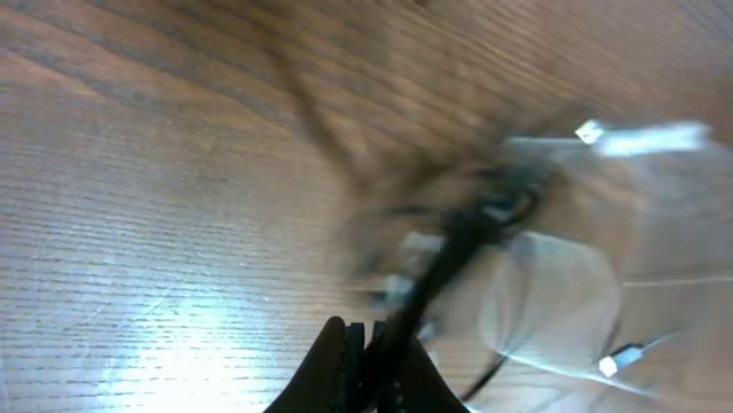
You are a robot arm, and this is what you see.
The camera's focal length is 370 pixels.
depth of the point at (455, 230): 26.8 cm.
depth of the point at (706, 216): 42.8 cm.
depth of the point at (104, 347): 18.4 cm.
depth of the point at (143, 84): 17.3 cm.
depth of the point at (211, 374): 21.0 cm.
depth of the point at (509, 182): 28.4 cm.
